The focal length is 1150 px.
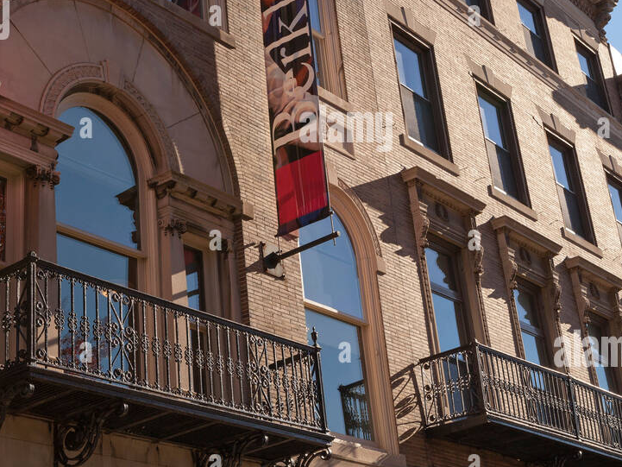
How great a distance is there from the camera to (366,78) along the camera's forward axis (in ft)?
65.9

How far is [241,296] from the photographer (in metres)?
15.3

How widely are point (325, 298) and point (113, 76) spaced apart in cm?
484

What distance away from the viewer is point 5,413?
11.0 m

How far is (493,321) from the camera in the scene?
20.0 m

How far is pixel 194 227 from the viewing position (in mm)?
15151

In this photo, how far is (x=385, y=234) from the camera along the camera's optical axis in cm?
1861

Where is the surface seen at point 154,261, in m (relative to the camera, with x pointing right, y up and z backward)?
(-1.95, -0.35, -14.41)

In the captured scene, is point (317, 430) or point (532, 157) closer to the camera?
point (317, 430)

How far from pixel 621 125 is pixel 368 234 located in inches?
525

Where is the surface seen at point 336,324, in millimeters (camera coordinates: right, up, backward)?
(379, -1361, -17366)

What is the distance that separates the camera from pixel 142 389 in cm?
1161

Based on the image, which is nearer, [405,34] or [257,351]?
[257,351]

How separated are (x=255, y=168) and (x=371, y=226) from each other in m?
2.72

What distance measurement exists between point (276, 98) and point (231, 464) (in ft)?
17.7

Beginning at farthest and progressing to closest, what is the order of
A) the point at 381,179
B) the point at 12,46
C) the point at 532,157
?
the point at 532,157 → the point at 381,179 → the point at 12,46

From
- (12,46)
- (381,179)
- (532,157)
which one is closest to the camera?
(12,46)

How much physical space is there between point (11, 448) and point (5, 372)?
1141mm

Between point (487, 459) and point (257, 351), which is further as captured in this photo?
point (487, 459)

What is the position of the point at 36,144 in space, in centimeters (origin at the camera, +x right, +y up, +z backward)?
(-317, 103, -1330)

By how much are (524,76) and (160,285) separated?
13.8 metres

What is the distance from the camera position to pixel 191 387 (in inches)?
491

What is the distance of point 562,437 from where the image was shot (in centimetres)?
1803
